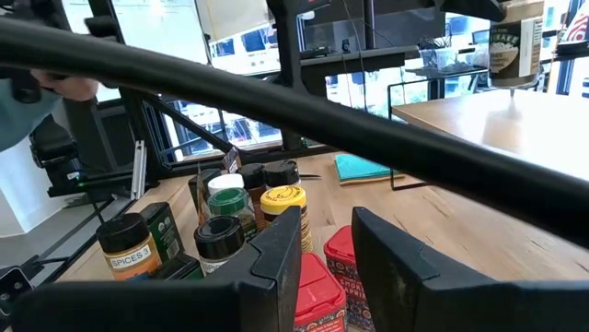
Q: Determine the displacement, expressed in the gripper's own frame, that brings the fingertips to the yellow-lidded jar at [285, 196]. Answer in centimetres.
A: 2.5 cm to the left, 8.1 cm down, 18.3 cm forward
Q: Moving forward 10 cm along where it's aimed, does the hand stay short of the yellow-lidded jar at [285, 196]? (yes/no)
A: yes
